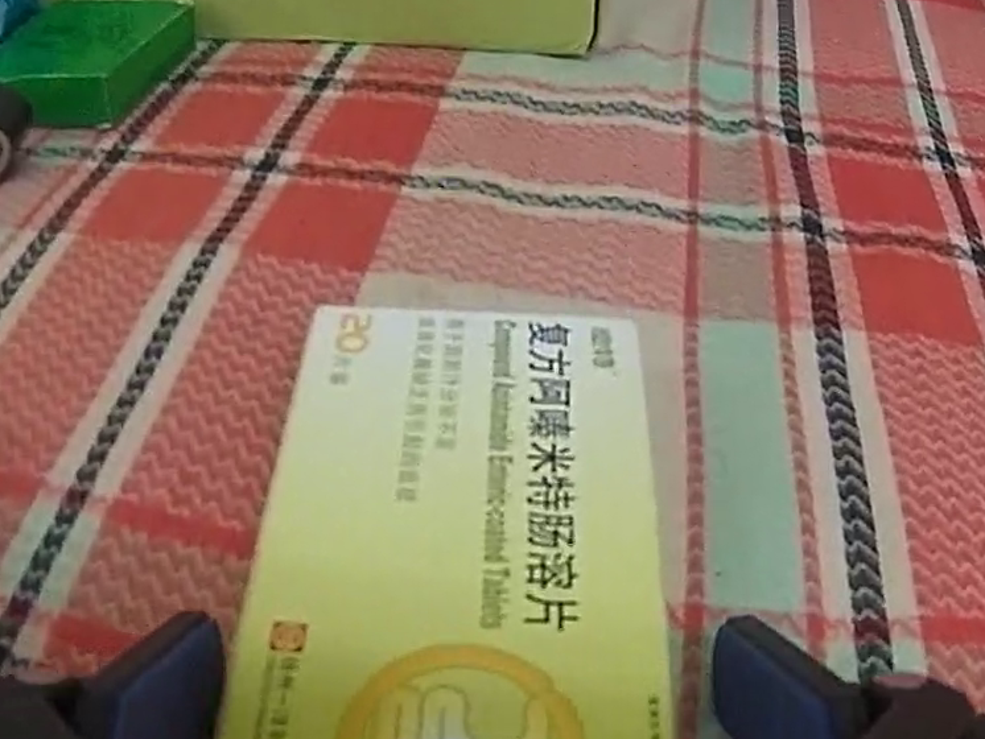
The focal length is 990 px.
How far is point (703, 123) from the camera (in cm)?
29.3
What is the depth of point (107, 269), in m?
0.242
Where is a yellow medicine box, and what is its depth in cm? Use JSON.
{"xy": [461, 605], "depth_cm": 15.0}
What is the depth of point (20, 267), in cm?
24.4
